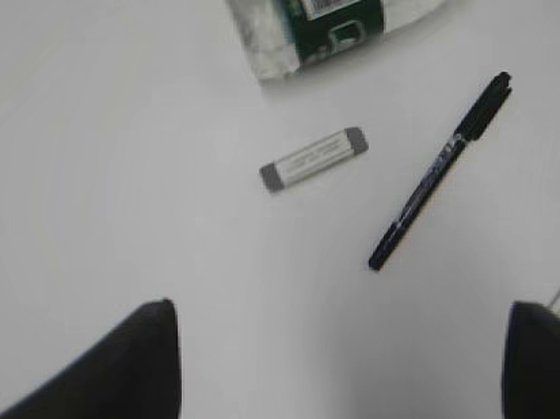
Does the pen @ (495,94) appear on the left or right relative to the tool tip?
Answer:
right
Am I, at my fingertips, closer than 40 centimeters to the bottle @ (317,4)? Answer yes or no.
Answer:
yes
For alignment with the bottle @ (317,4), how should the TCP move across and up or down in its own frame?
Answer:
0.9 centimeters left and 3.0 centimeters up
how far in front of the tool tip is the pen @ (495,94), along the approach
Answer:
28.8 centimeters
